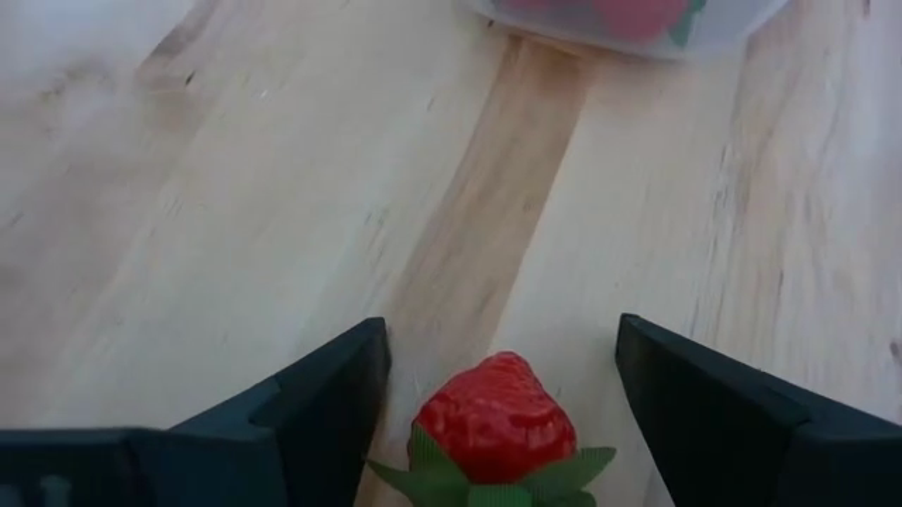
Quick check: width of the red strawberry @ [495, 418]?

1.9 cm.

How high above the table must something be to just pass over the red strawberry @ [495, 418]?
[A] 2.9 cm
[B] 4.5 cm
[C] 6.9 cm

[A] 2.9 cm

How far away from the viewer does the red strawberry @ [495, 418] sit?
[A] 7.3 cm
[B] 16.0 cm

[A] 7.3 cm

